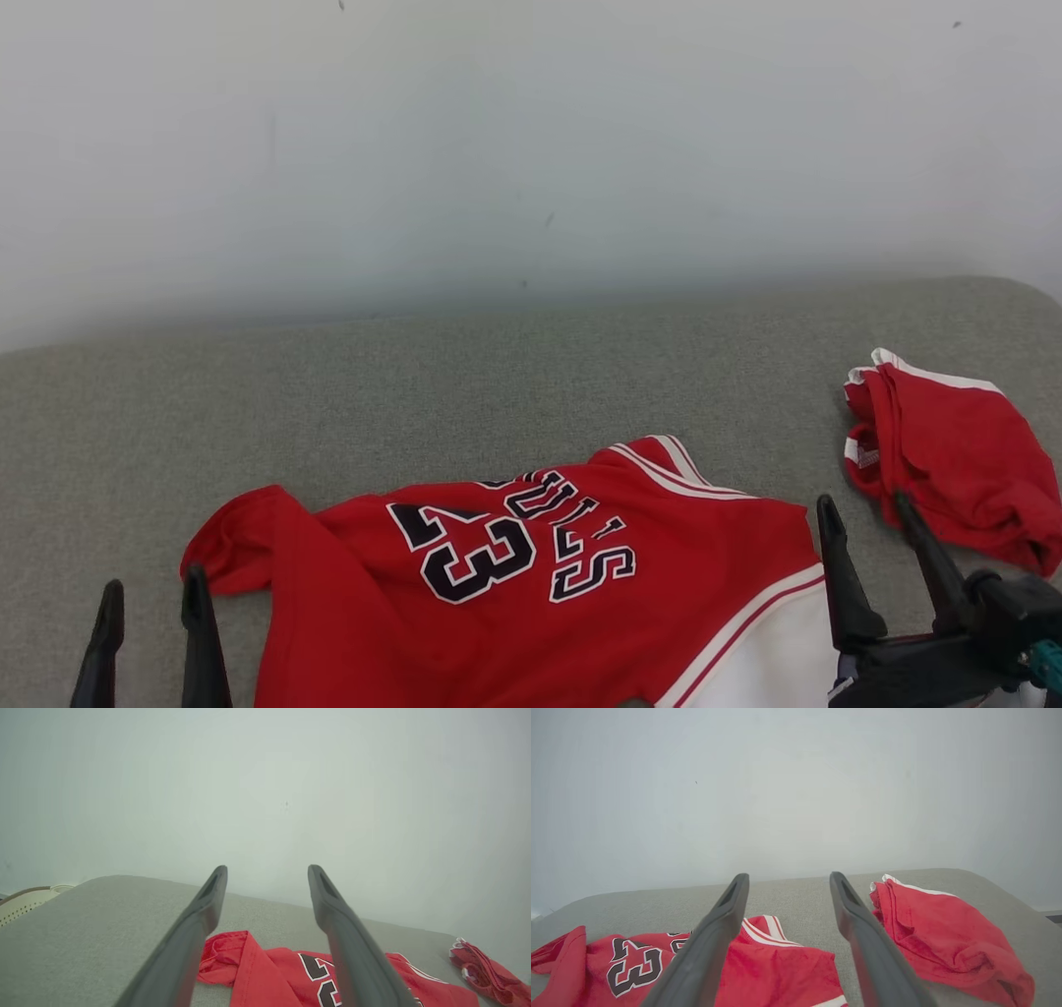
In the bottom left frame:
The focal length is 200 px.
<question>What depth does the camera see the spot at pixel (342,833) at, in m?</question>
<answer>0.656 meters</answer>
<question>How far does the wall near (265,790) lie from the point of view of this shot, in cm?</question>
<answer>61.1 centimeters</answer>
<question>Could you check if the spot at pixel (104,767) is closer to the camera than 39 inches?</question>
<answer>yes</answer>
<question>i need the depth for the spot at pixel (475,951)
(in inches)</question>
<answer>15.2 inches</answer>
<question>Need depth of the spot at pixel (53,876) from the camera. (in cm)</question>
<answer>64.0 centimeters</answer>
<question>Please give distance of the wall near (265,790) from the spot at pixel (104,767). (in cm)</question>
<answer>46.8 centimeters</answer>
